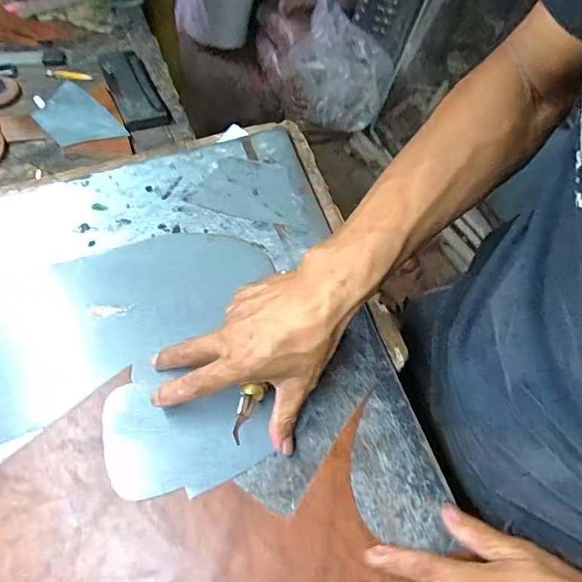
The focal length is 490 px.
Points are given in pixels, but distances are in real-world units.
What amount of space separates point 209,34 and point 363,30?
2.065 feet

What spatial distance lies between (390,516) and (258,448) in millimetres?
112

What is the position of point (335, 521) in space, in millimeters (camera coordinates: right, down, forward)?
(34, 173, 369)

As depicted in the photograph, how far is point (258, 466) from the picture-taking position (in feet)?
1.27

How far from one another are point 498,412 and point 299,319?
149 mm

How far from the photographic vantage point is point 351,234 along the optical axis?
0.36m

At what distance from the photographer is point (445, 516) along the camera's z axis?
358 millimetres

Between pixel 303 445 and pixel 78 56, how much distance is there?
595mm

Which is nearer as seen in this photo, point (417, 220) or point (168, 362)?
point (417, 220)

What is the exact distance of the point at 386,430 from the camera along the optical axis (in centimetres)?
40.6

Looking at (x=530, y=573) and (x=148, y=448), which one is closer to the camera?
(x=530, y=573)

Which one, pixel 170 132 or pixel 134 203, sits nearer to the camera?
pixel 134 203

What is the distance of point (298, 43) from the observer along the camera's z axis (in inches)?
70.45

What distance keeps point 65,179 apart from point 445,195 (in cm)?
39.2

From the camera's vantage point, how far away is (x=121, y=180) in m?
0.52

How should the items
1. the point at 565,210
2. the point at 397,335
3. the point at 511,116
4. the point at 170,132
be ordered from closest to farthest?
the point at 565,210
the point at 511,116
the point at 397,335
the point at 170,132

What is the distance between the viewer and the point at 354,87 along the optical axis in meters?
1.65

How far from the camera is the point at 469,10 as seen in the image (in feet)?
5.50

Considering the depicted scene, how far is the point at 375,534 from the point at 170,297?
268 mm

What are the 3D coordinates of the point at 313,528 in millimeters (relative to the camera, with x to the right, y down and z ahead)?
(17, 177, 366)

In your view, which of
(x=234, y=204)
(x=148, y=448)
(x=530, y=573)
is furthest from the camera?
(x=234, y=204)

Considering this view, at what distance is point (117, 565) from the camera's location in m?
0.35

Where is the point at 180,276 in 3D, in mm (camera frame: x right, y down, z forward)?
(-105, -14, 470)
